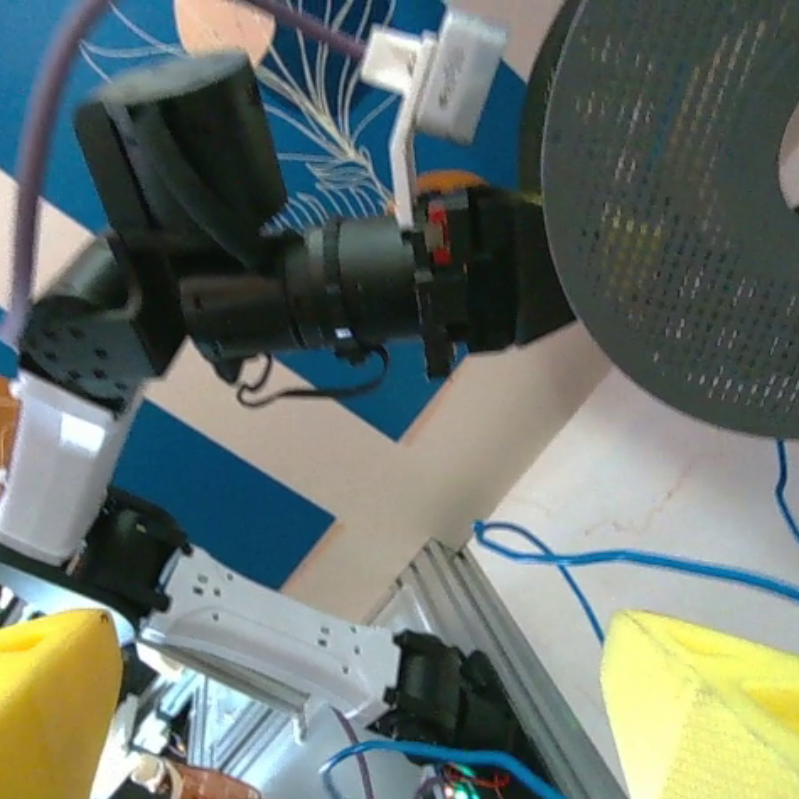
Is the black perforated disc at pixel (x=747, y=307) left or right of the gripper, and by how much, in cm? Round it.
right 13 cm
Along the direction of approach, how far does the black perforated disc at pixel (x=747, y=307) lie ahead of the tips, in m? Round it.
0.14 m
